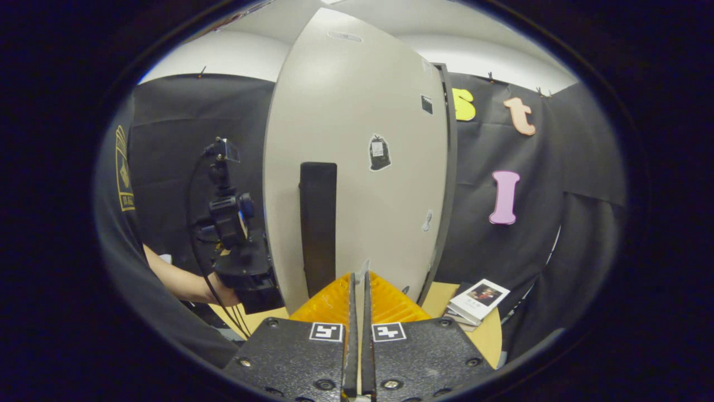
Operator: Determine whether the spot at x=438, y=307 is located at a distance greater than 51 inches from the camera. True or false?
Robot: False
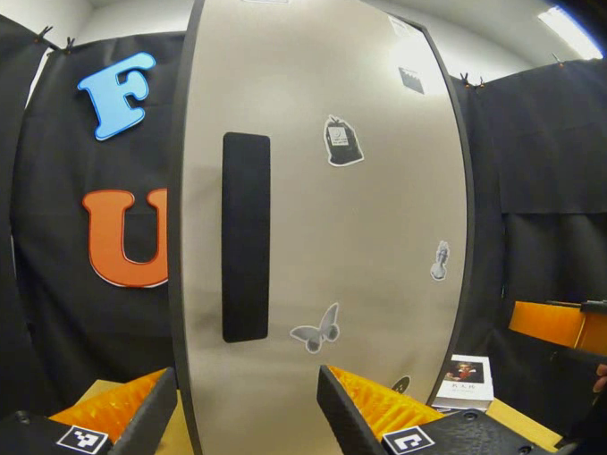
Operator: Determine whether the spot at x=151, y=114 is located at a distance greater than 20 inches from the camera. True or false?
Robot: True
